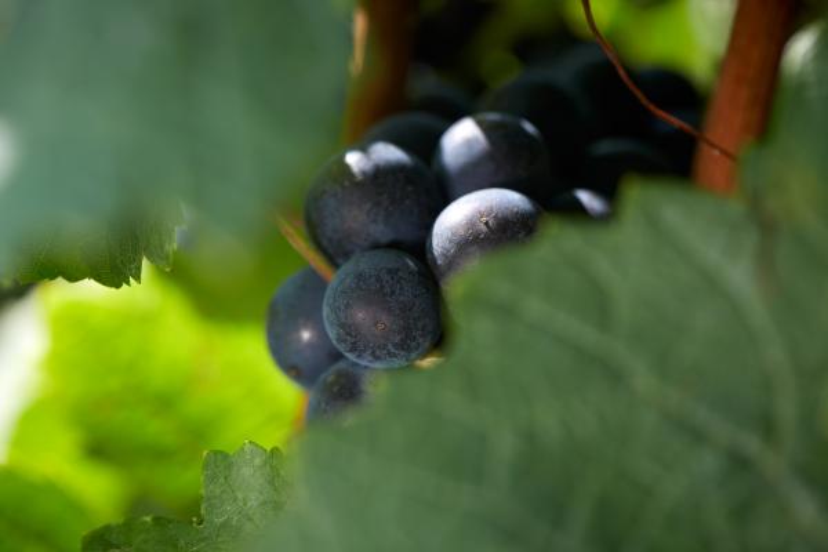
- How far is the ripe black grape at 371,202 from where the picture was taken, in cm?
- Roughly 16.6 centimeters from the viewpoint.
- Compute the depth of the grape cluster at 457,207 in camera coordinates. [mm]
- I'd say 161 millimeters.
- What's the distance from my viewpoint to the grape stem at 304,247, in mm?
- Depth: 172 millimeters.
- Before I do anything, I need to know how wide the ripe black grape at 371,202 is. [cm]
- The ripe black grape at 371,202: about 1.4 centimeters.
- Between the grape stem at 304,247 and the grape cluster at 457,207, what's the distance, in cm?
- The distance is about 2.0 centimeters.
